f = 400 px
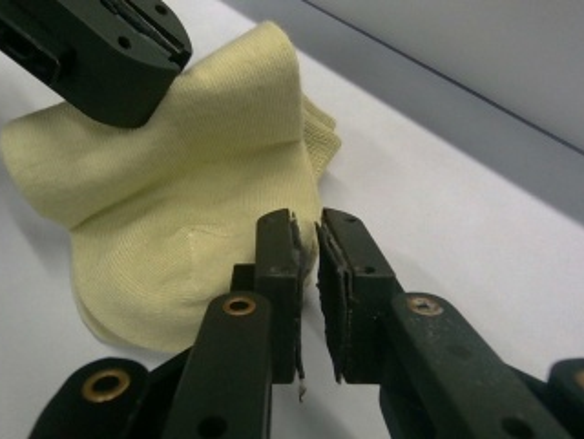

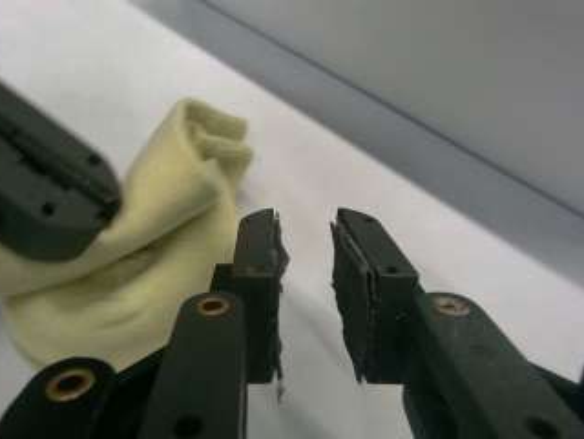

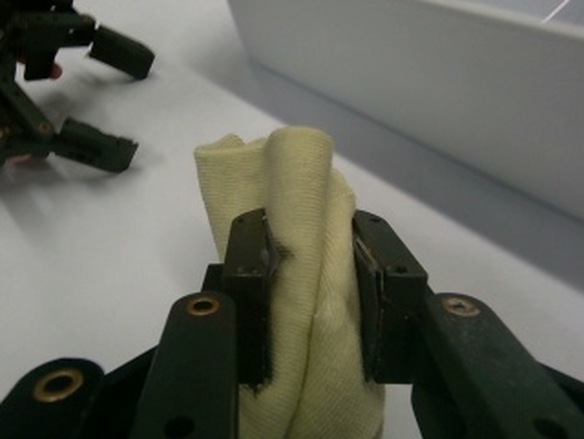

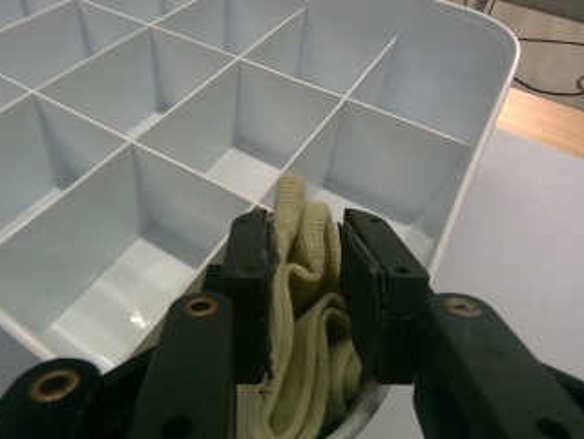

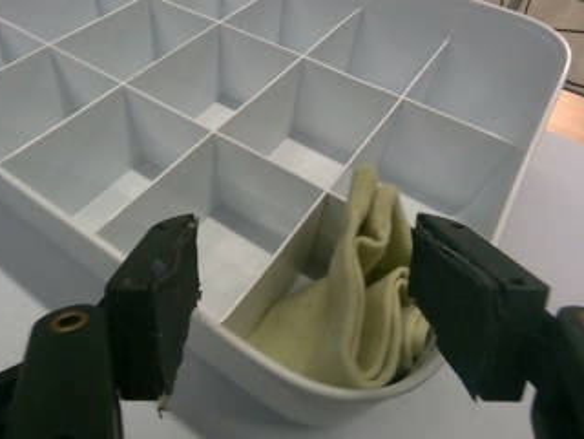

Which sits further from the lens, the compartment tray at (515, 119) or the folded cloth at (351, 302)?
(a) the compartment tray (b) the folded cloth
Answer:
(a)
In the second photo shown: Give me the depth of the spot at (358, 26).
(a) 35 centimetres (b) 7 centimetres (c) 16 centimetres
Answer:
(c)
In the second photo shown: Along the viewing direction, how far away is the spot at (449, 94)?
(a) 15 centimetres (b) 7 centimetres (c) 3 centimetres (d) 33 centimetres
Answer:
(a)
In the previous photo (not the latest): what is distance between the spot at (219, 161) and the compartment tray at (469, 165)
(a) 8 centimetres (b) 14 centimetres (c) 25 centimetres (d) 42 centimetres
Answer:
(b)
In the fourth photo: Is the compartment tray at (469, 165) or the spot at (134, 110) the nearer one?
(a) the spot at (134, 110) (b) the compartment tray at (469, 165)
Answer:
(b)
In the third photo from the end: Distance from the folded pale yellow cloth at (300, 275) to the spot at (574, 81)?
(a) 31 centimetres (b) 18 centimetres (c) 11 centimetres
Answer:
(c)
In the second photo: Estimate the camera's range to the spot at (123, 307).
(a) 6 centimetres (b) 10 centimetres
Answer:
(b)
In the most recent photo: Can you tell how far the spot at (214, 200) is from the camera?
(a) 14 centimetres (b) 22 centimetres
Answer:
(b)
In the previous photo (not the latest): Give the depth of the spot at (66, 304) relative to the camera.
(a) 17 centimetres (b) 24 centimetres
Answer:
(a)
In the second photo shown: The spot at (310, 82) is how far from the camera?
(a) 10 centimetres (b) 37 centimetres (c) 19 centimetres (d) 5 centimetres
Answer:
(c)
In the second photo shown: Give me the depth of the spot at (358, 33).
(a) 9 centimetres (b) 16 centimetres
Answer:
(b)
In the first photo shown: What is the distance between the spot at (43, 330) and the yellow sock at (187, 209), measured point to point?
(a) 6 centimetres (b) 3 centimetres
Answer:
(a)
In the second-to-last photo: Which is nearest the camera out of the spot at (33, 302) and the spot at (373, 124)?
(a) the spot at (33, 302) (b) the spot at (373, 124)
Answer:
(a)
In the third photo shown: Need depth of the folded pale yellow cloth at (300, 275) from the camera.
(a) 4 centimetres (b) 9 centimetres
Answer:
(b)
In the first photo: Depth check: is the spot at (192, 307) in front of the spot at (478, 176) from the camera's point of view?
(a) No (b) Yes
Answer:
(b)
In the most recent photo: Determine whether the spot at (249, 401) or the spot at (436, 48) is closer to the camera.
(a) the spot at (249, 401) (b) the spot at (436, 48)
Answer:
(a)
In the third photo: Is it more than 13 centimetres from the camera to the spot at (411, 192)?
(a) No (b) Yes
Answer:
(b)
